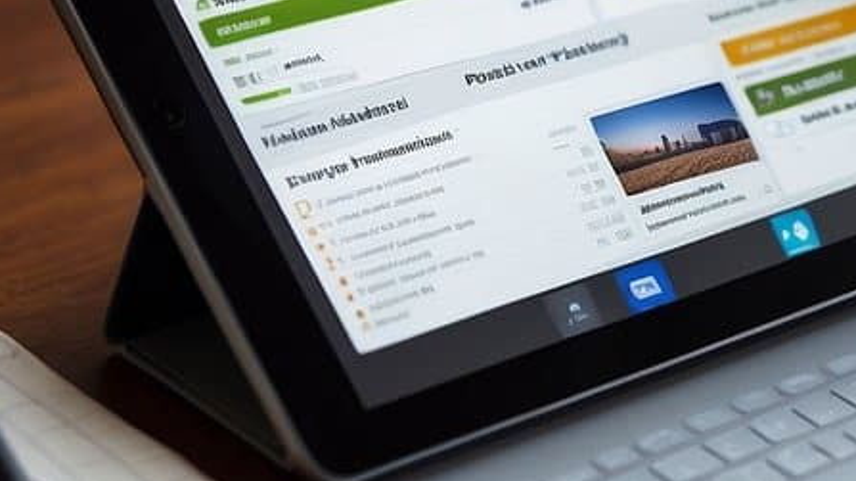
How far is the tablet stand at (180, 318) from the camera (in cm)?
77.3
